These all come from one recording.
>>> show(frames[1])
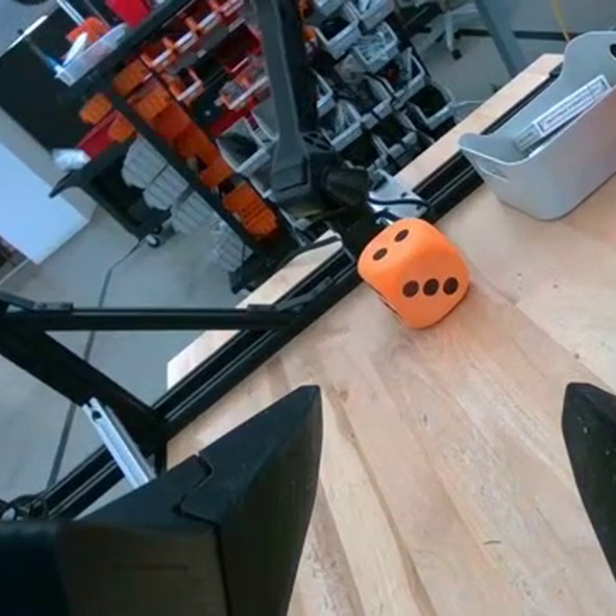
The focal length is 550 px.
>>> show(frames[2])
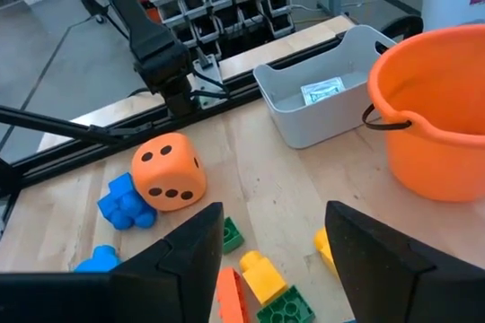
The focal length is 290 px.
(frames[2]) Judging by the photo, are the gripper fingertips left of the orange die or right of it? right
